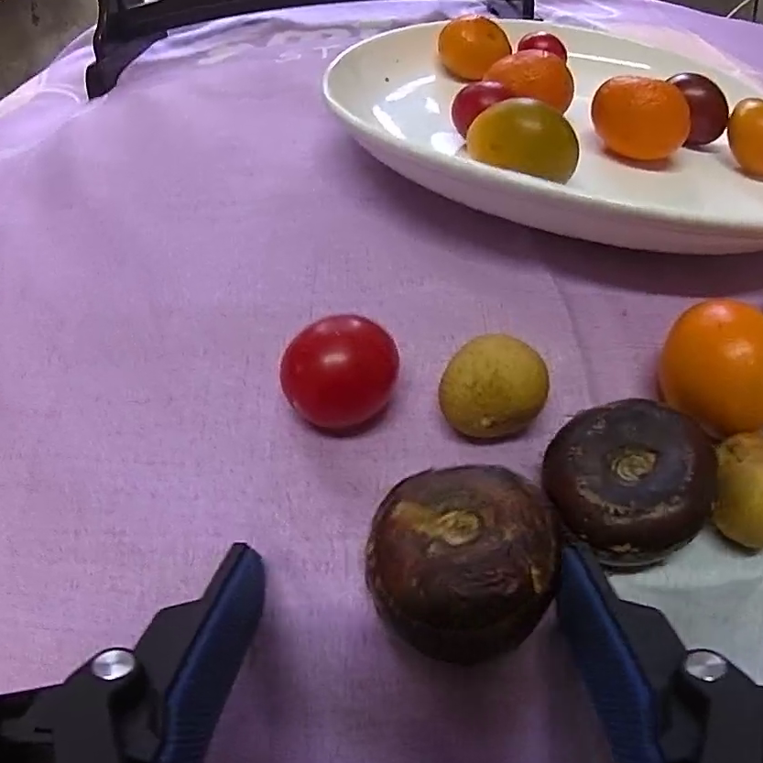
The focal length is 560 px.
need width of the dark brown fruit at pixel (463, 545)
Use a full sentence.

The width across the dark brown fruit at pixel (463, 545) works out to 1.5 in.

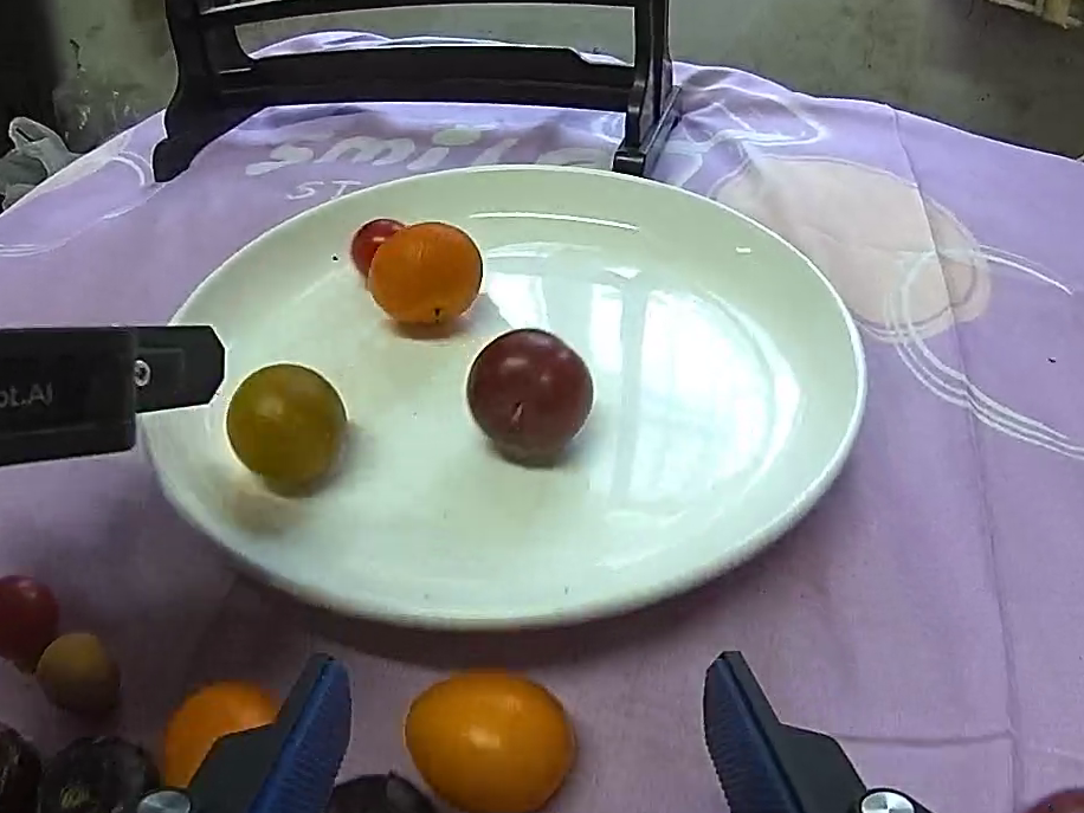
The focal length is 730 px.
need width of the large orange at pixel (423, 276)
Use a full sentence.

The width across the large orange at pixel (423, 276) works out to 1.8 in.

